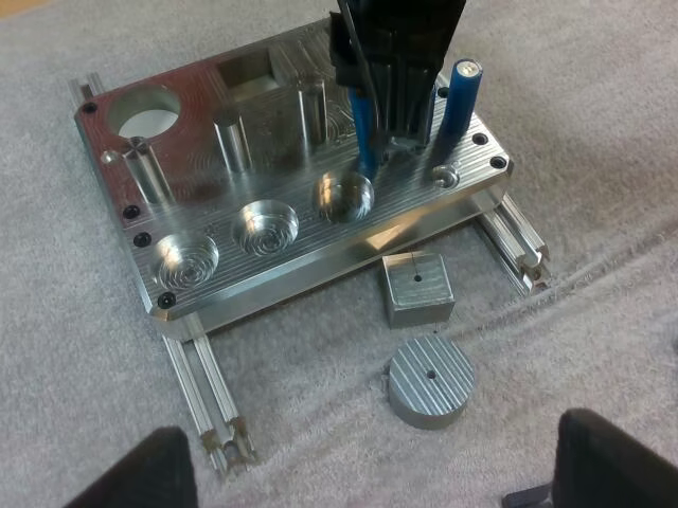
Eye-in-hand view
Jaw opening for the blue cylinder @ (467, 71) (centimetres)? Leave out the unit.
1.8
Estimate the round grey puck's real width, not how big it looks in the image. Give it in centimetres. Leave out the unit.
5.0
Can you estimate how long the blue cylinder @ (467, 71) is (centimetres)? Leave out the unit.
5.3
